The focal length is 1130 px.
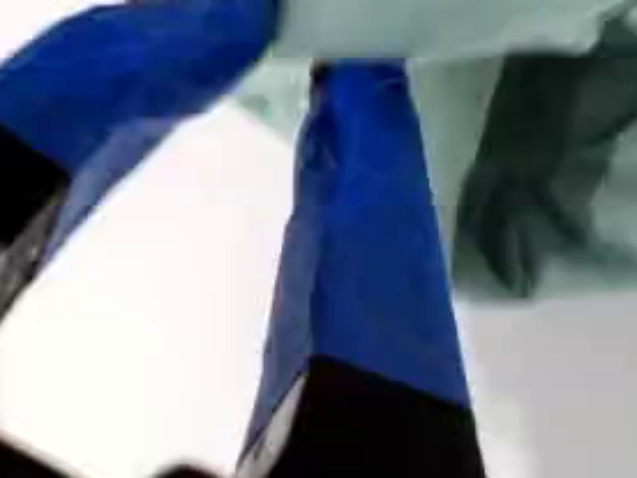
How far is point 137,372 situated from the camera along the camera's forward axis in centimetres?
33.4

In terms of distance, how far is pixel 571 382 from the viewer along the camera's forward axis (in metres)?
0.26

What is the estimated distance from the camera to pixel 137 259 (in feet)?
1.09

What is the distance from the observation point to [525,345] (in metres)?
0.26

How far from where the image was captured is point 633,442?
0.822 feet

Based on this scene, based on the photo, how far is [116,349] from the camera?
33.8 centimetres

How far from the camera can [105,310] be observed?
34.0 centimetres

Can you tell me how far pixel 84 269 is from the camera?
34.4cm

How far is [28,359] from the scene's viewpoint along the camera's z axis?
35.7 cm
